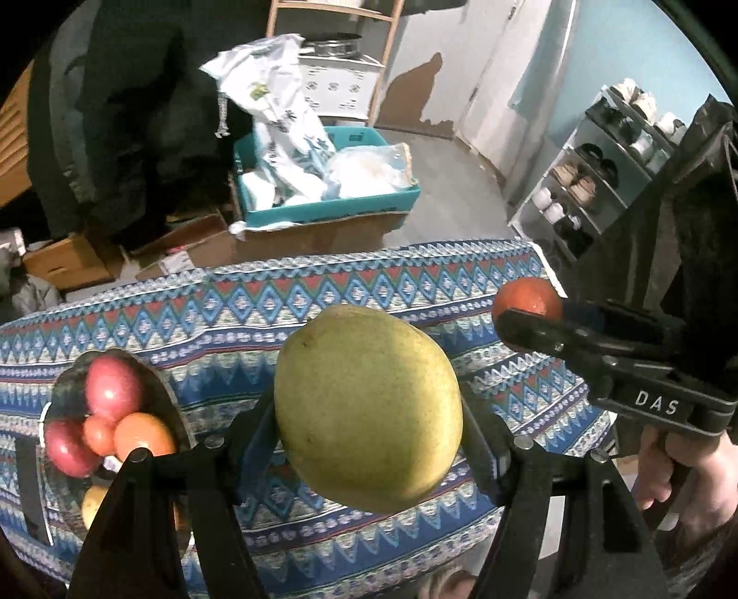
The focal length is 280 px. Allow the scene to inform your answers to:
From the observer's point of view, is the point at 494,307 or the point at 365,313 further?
the point at 494,307

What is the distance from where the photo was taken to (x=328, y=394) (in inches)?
2.92

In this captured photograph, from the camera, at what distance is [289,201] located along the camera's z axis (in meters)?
0.493

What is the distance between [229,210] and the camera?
658 mm

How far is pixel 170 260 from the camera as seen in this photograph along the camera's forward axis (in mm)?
546

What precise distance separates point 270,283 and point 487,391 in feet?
1.028

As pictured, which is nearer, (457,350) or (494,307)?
(494,307)

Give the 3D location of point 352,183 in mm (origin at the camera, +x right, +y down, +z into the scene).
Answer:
(-28, -248, 510)

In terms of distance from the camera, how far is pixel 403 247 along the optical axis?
1.324 feet

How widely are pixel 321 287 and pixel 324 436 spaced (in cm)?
28.0

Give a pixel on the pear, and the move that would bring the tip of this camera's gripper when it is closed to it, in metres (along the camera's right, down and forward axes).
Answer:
(369,409), offset (0.001, -0.008, -0.058)

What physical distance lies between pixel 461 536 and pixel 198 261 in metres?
0.728

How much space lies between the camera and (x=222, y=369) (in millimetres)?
254

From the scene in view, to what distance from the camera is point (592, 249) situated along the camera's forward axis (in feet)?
2.284

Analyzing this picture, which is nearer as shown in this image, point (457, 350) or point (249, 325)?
point (249, 325)

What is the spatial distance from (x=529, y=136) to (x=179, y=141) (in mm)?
1494

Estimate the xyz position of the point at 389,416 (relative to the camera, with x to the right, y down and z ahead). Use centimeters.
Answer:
(0.6, 2.9, 7.3)

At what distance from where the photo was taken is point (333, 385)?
75 millimetres
